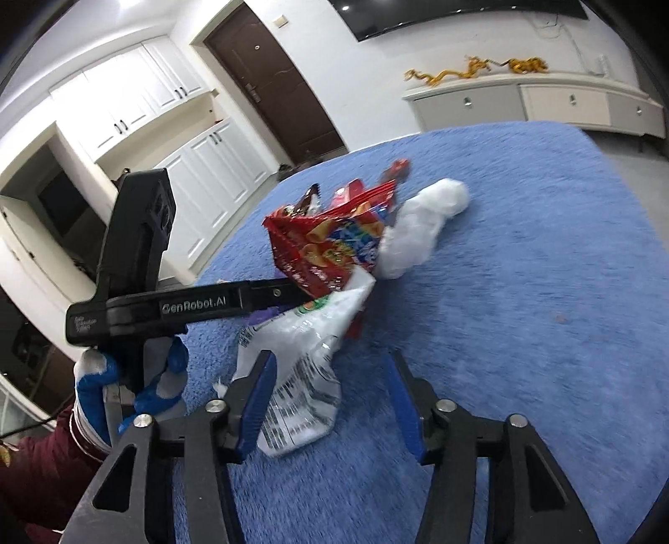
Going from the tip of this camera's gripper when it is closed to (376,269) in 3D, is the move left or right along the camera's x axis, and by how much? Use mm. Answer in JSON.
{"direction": "right", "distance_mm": 27}

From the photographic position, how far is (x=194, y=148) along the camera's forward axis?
181.5cm

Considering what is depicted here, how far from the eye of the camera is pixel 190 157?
1789 mm

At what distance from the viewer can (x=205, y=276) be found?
39.0 cm

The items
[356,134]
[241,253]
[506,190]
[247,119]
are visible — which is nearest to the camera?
[506,190]

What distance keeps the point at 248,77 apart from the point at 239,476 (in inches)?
117.99

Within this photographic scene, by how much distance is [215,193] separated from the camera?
2038 millimetres

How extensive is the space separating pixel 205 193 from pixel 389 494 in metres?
2.38

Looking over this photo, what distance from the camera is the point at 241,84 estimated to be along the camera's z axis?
193.7 centimetres

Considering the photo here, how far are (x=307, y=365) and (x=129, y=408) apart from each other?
5.13 inches

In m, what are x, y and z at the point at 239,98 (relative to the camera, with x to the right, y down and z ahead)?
(-0.945, -2.003, 1.986)

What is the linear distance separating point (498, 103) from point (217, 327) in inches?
58.71

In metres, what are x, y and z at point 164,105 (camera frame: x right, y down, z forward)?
(-1.494, -1.670, 1.485)

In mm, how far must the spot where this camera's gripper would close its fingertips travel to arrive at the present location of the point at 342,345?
35

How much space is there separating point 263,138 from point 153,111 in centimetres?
122.5

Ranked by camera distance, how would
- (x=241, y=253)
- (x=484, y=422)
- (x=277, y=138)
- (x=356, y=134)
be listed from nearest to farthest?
(x=484, y=422), (x=241, y=253), (x=356, y=134), (x=277, y=138)

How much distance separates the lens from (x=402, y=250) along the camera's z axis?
0.495 ft

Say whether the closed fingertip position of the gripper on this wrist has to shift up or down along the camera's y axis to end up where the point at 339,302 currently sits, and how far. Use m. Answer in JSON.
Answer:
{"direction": "up", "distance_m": 0.031}

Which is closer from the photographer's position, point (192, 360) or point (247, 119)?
point (192, 360)

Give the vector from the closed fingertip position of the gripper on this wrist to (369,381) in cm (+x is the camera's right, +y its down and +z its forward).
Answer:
(2.1, 1.4, 0.8)

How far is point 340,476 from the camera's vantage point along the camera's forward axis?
105mm

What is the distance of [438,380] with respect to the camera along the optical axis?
0.385 ft

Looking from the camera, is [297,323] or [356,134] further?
[356,134]

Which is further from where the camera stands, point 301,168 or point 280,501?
point 301,168

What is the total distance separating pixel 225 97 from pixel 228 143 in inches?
21.55

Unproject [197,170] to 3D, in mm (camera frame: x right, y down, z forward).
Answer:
(-1173, -1065, 1869)

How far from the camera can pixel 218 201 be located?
81.86 inches
